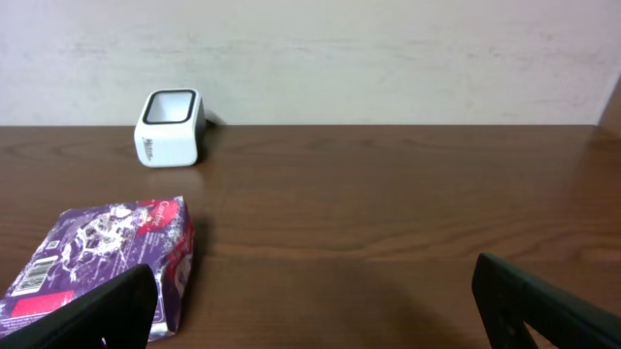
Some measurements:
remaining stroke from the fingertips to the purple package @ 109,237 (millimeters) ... 149
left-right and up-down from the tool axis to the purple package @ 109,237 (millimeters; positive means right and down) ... -172, 92
